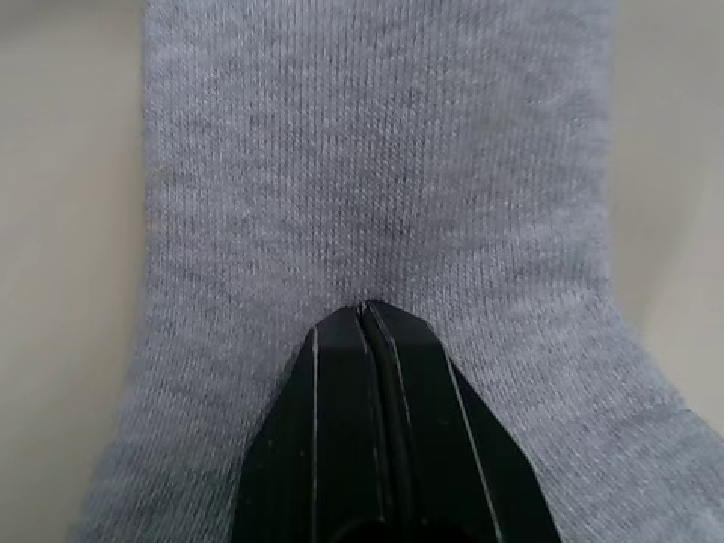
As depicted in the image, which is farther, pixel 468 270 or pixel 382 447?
pixel 468 270

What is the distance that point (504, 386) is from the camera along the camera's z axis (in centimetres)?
9.2

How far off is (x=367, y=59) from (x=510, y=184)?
0.031 m

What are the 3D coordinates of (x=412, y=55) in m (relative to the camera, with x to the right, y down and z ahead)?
(0.008, -0.035, 0.095)

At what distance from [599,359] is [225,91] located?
0.241 feet

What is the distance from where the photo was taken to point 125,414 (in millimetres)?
82

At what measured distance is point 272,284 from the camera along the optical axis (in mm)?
92

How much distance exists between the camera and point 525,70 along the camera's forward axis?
9.7 centimetres

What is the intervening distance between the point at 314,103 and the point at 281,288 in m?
0.031

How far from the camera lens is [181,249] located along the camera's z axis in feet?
0.300

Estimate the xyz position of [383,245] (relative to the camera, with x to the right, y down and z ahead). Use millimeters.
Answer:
(3, -4, 97)

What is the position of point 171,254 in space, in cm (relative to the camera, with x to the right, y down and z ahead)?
(-3.0, -0.3, 9.1)

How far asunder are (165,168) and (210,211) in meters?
0.010

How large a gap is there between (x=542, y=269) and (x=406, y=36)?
43 millimetres

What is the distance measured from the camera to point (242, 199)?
94 mm

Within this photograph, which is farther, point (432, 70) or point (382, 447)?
point (432, 70)

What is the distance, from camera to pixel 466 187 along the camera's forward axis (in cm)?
9.7

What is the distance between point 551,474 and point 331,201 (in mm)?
53

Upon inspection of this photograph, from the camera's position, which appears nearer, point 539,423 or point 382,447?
point 382,447

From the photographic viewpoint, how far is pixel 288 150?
9.7 centimetres

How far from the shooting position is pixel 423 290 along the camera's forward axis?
96mm
